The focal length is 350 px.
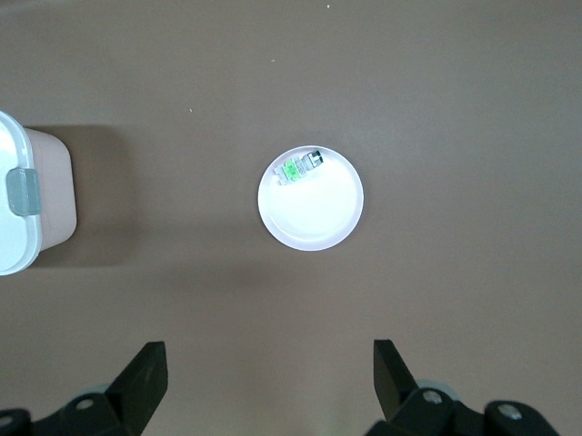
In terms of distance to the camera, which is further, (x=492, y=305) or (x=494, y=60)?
(x=492, y=305)

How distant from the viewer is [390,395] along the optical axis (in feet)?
0.400

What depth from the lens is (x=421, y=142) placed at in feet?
2.029

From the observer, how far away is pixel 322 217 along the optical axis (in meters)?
0.636

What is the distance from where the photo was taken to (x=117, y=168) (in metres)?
0.632

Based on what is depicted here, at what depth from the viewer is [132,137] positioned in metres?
0.625

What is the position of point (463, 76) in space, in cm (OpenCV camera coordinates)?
(29.4, -24.7, 60.3)

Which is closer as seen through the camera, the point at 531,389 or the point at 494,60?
the point at 494,60

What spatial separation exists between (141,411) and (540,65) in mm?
752

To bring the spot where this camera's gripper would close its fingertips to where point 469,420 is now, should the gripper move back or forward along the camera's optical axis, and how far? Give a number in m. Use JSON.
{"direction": "back", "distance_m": 0.064}

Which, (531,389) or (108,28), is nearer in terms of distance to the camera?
(108,28)

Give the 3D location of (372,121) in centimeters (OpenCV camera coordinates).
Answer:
(13.9, -17.2, 61.5)

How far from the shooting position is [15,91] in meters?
0.617

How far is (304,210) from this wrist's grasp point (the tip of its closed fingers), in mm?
478

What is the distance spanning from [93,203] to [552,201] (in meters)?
0.833

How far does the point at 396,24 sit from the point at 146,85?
1.459ft

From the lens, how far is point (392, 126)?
61.6 centimetres

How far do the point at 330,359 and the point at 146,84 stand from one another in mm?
605

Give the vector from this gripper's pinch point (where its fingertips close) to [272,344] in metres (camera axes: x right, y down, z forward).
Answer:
(-0.029, 0.179, 0.506)

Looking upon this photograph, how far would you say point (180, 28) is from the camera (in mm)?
601

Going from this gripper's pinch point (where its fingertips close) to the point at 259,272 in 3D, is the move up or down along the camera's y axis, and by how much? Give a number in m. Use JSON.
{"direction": "down", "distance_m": 0.038}

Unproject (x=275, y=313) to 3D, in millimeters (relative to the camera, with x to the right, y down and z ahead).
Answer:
(-32, 178, 662)

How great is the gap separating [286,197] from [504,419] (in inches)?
21.75

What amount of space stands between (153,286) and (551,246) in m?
0.740

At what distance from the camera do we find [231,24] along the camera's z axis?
59.9 centimetres
